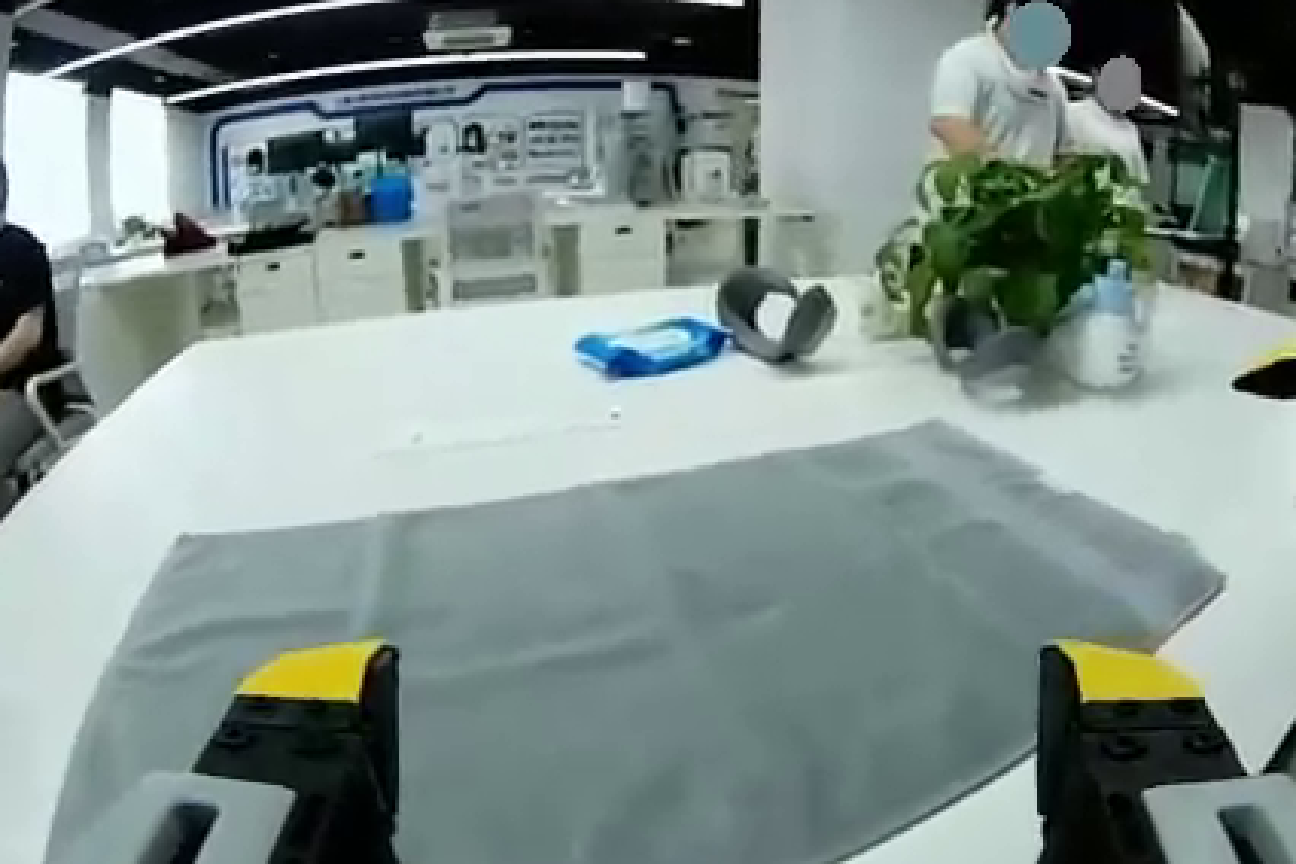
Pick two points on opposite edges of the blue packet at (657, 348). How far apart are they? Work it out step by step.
Actual span ≈ 19.0 cm
Edges: (584, 361), (728, 336)
Span in pixels = √((728 - 584)² + (361 - 336)²) = 146 px
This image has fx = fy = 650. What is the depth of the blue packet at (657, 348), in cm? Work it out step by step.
Distance from the camera = focal length · actual span / span in pixels = 650 · 19.0 / 146 = 84.6 cm
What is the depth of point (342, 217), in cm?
317.1
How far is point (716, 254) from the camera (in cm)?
420.4
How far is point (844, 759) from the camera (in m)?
0.246
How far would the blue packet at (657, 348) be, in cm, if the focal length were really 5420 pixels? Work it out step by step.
Distance from the camera = focal length · actual span / span in pixels = 5420 · 19.0 / 146 = 705.3 cm
